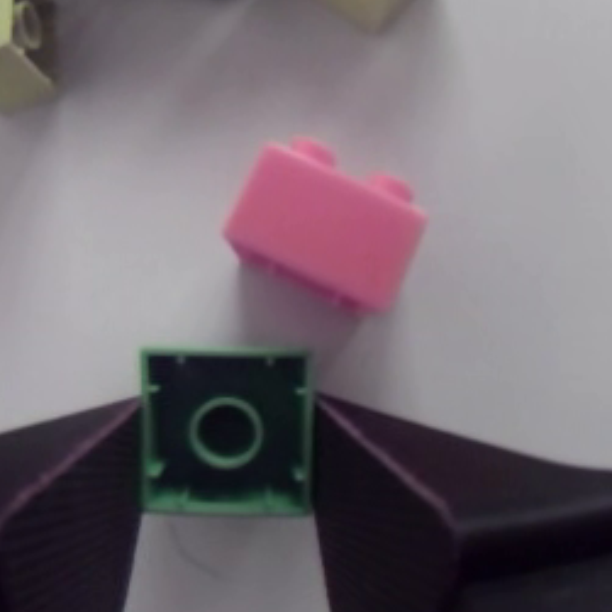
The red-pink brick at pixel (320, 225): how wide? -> 2.0 cm
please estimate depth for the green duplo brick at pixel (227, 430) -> 9.9 cm
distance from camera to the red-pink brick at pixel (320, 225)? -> 9.3 cm
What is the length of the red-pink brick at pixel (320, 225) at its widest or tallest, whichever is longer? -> 3.1 cm
